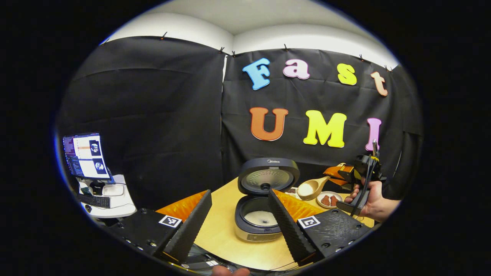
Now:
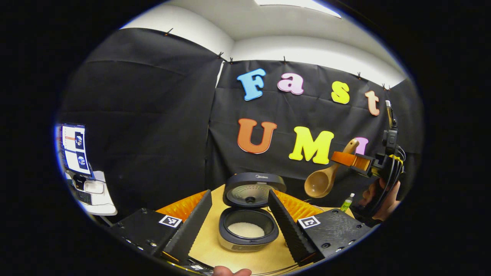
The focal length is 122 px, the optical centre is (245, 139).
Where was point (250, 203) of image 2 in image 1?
[265, 190]
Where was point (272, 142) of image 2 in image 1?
[285, 128]
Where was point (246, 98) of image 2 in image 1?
[254, 87]
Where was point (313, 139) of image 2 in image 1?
[326, 122]
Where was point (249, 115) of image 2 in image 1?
[259, 103]
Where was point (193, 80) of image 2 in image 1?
[199, 76]
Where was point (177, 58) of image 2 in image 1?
[178, 58]
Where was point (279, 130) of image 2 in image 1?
[291, 116]
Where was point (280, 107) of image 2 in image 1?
[288, 92]
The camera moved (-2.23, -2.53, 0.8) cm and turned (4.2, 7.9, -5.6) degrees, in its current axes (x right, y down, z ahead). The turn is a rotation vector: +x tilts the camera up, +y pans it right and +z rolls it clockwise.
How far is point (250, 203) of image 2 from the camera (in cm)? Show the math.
Match in image 1: (265, 190)
Lens distortion: too large to triangulate
Depth ≈ 42.5 cm
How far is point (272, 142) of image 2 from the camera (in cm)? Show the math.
Match in image 1: (285, 128)
Lens distortion: small
Without the rotation = (285, 128) rotated by (-4.2, -7.9, 5.6) degrees = (267, 140)
Shift in x = 267 - 272 = -5 px, too small to triangulate
Depth ≈ 91.6 cm
